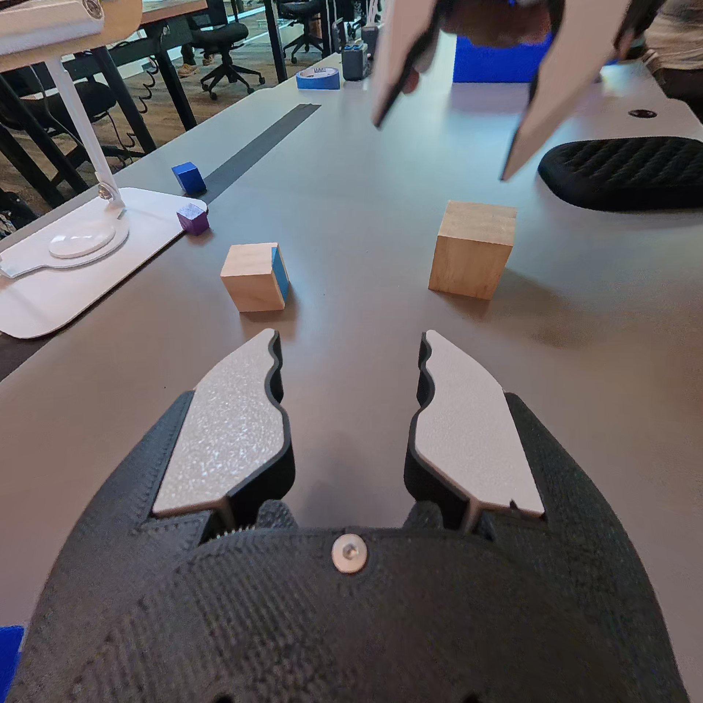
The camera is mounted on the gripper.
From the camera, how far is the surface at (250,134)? ~485 mm
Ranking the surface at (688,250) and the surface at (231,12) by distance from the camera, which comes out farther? the surface at (231,12)
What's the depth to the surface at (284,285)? ~249 mm
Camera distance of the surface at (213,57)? ~3988 mm
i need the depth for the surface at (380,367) ~208 mm
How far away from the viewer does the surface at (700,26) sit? ~627 mm
